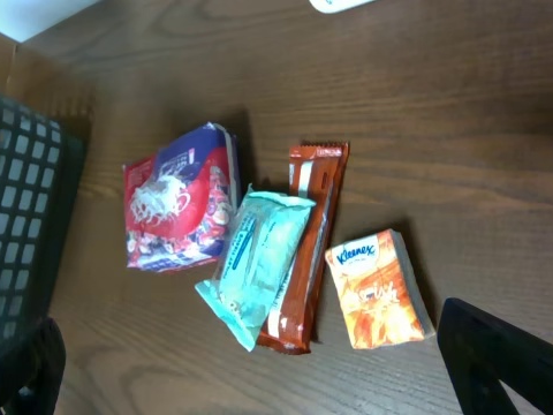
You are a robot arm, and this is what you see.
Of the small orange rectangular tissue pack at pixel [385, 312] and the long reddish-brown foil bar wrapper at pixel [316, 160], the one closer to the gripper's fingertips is the small orange rectangular tissue pack.
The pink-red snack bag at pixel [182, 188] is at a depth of 340 millimeters.
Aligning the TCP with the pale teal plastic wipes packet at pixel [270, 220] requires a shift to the right.
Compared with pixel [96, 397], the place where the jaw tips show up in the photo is higher.
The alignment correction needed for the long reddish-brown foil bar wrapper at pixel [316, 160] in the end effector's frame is 63 millimeters to the right and 26 millimeters down.
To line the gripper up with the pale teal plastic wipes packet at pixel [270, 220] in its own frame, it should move 23 millimeters to the right and 63 millimeters down.
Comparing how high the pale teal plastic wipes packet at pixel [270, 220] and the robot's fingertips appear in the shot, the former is higher.
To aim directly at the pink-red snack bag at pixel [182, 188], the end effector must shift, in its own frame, down.
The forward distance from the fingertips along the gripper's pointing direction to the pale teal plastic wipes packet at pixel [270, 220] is 194 millimeters.
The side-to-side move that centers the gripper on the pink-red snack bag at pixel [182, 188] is 53 millimeters to the left.
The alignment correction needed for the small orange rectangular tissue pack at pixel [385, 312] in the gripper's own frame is 96 millimeters to the right and 96 millimeters down.
